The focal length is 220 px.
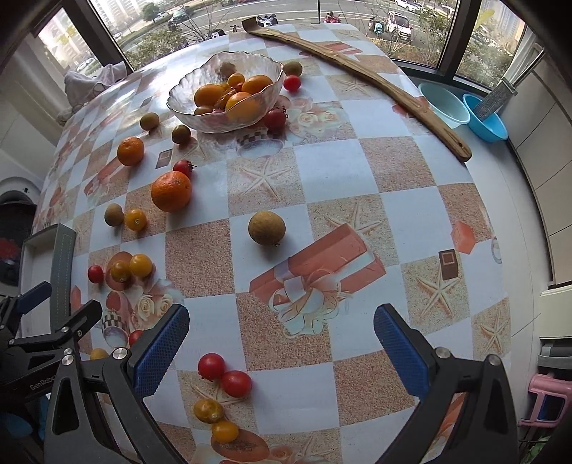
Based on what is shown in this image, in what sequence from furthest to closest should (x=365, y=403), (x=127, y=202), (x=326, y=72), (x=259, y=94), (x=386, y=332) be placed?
(x=326, y=72), (x=127, y=202), (x=259, y=94), (x=365, y=403), (x=386, y=332)

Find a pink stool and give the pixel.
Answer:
(551, 400)

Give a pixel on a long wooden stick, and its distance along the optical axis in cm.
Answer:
(366, 72), 20.3 cm

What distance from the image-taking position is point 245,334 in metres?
0.156

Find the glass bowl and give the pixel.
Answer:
(186, 89)

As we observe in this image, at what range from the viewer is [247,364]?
0.492 ft

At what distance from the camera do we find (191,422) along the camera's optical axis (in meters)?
0.137

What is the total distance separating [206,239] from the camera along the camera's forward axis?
18.1 cm

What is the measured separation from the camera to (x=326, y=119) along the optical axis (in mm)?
201

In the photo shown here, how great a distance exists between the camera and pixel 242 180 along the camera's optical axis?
0.192 m

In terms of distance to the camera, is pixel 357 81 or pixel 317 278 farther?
pixel 357 81

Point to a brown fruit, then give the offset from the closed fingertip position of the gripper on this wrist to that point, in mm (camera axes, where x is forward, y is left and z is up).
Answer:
(266, 222), offset (27, 11, 52)

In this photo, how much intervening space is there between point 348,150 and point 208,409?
25.5 centimetres

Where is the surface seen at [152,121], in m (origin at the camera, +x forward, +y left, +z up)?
(0.222, 0.169, 0.162)

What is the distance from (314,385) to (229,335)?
0.077 metres

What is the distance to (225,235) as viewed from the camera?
0.180 m

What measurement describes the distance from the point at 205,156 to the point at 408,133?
0.219 metres

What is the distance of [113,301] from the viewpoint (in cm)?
17.6

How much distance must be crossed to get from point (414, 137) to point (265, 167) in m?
0.164

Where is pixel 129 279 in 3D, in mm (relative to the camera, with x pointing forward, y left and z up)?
(180, 151, -36)

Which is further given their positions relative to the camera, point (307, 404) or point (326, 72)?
point (326, 72)
